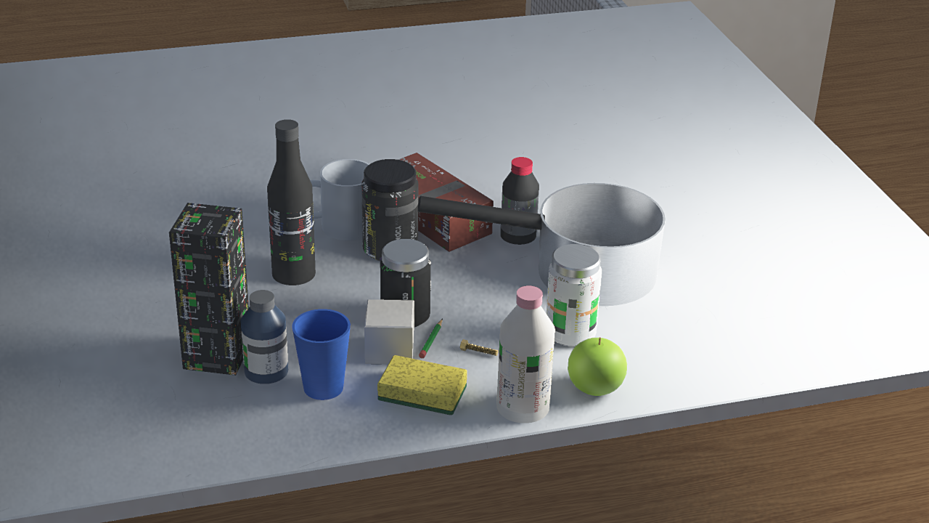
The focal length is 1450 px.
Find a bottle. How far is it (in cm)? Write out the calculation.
Position in the image: (264, 339)
Opposite edges: (261, 290), (266, 383)
Size in pixels = sqrt((266 - 261)^2 + (383 - 290)^2) = 93 px
Real size: about 12.1 cm
Distance from the camera = focal length * real size / size in pixels = 1450 * 12.1 / 93 = 188.7 cm
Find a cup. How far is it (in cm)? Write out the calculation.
Position in the image: (321, 351)
Opposite edges: (318, 309), (334, 396)
Size in pixels = sqrt((334 - 318)^2 + (396 - 309)^2) = 88 px
Real size: about 10.8 cm
Distance from the camera = focal length * real size / size in pixels = 1450 * 10.8 / 88 = 178.0 cm
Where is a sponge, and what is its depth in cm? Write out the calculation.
Position in the image: (422, 385)
Opposite edges: (381, 376), (462, 393)
Size in pixels = sqrt((462 - 381)^2 + (393 - 376)^2) = 83 px
Real size: about 10.2 cm
Distance from the camera = focal length * real size / size in pixels = 1450 * 10.2 / 83 = 178.2 cm
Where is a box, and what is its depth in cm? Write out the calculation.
Position in the image: (210, 286)
Opposite edges: (204, 204), (216, 372)
Size in pixels = sqrt((216 - 204)^2 + (372 - 204)^2) = 168 px
Real size: about 21.5 cm
Distance from the camera = focal length * real size / size in pixels = 1450 * 21.5 / 168 = 185.6 cm
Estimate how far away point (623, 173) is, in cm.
226.9
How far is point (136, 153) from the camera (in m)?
2.284
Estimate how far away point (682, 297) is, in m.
1.985
